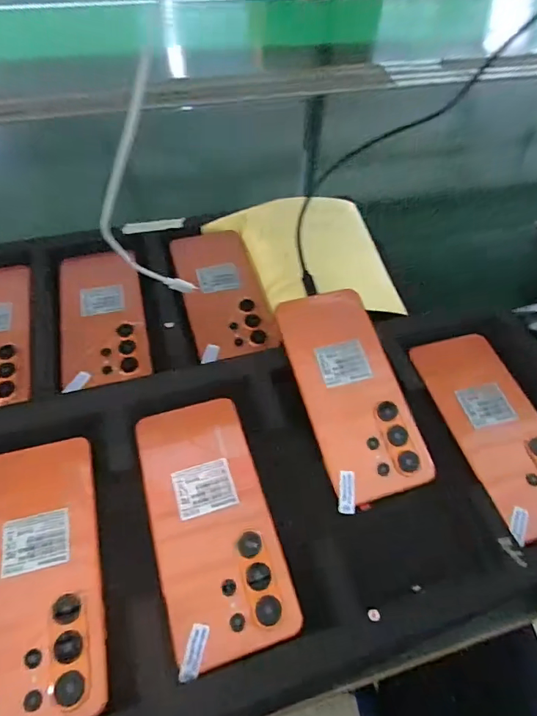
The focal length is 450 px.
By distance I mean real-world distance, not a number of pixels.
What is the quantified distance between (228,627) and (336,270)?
0.332 meters

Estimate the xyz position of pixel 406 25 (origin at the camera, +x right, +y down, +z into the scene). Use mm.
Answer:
(409, -982, 1328)

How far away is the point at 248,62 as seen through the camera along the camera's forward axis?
1315 millimetres

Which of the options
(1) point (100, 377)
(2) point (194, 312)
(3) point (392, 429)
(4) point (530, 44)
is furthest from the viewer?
(4) point (530, 44)

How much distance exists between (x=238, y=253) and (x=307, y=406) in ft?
0.711

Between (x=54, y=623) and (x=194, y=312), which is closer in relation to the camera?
(x=54, y=623)

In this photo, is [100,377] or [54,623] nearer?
[54,623]

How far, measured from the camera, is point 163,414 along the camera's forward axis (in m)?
0.349

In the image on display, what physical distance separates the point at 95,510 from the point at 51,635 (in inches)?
2.87

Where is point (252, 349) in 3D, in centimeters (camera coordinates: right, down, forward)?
(-1.5, -0.8, 42.5)

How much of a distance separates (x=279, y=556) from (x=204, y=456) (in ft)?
0.288

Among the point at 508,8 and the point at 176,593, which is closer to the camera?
the point at 176,593

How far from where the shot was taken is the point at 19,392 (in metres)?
0.389

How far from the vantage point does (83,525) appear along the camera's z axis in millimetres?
301

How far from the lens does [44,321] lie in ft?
1.411

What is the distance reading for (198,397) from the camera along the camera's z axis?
36.0 centimetres

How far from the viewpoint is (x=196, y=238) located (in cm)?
50.0

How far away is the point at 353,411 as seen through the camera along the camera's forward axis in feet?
1.138

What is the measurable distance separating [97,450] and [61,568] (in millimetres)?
80

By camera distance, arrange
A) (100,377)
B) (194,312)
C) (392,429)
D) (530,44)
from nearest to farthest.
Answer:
(392,429)
(100,377)
(194,312)
(530,44)

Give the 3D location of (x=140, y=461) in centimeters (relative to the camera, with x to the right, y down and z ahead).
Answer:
(-9.2, 7.5, 32.6)

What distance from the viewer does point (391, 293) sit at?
45.6 cm

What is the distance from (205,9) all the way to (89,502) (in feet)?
4.646
